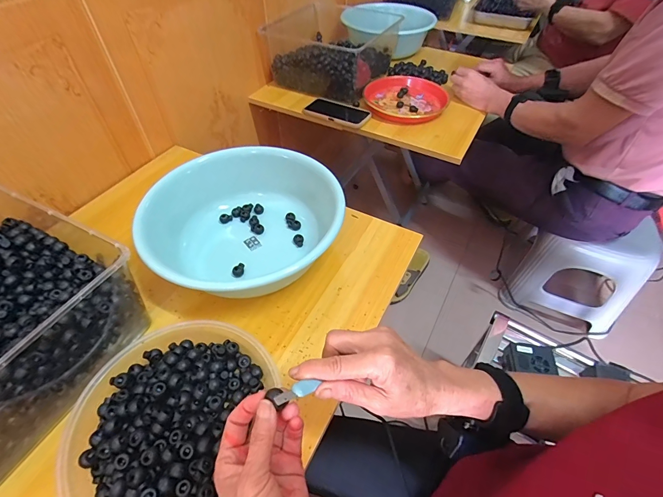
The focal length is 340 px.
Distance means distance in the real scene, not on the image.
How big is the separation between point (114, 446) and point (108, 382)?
3.17 inches

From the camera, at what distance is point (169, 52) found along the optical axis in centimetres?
69.2

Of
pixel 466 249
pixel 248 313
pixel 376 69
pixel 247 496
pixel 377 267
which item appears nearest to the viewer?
pixel 247 496

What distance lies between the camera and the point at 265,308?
50.3cm

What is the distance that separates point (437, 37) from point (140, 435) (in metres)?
1.564

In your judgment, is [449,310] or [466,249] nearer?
[449,310]

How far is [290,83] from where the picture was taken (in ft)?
3.032

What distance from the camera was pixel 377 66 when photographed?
91.4 centimetres

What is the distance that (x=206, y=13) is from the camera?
737mm

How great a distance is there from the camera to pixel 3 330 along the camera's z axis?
385mm

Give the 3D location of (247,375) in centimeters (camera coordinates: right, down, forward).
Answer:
(-10.4, 15.7, 42.3)

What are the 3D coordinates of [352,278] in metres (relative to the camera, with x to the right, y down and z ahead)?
(0.034, 0.048, 0.538)

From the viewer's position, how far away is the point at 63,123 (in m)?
0.579

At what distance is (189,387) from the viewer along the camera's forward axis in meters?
0.400

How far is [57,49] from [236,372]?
0.568 meters

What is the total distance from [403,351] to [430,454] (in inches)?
8.00

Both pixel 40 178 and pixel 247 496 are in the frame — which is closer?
pixel 247 496

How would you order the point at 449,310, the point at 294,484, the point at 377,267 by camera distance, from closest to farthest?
the point at 294,484 → the point at 377,267 → the point at 449,310

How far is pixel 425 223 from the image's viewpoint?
1.257 metres

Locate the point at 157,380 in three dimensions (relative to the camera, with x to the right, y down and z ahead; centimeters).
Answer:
(-20.1, 15.4, 39.8)

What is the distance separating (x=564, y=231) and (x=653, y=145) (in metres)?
0.255

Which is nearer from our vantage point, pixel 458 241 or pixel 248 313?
pixel 248 313

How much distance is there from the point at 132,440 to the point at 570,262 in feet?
3.228
